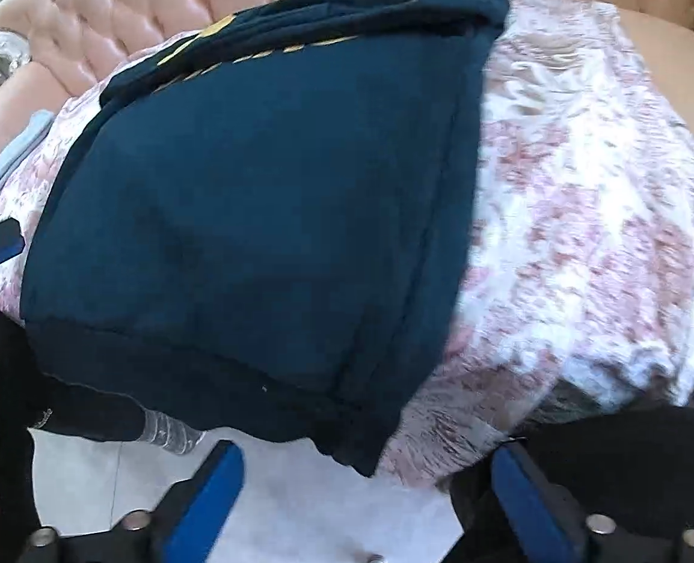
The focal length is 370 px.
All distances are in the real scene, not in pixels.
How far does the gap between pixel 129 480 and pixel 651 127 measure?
117.1cm

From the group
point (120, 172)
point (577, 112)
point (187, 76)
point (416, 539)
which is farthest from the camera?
point (416, 539)

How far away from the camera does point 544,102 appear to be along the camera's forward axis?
0.162 meters

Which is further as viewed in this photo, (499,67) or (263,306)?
(499,67)

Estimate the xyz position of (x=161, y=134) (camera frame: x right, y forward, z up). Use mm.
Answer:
(-118, 204, 99)

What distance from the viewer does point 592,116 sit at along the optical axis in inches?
6.04

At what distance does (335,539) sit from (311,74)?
76.8 centimetres

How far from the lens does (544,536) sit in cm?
6.0

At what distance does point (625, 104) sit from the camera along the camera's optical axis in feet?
0.505

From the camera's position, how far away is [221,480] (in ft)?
0.297

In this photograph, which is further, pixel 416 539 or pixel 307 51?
pixel 416 539

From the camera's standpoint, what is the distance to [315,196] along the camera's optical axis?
0.151 metres

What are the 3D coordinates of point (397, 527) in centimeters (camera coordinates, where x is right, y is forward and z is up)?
(9.5, 60.6, -47.9)

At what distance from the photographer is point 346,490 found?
2.149 feet

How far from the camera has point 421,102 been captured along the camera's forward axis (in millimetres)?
164

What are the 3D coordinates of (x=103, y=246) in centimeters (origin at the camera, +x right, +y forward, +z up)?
(-12.9, 16.7, 2.4)

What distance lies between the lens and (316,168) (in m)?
0.158

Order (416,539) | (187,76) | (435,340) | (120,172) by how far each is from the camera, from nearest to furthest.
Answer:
1. (435,340)
2. (120,172)
3. (187,76)
4. (416,539)

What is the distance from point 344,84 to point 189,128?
0.094m

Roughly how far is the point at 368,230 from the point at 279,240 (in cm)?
3.5

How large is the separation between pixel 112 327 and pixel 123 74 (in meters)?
0.315

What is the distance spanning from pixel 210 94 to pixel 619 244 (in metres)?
0.250
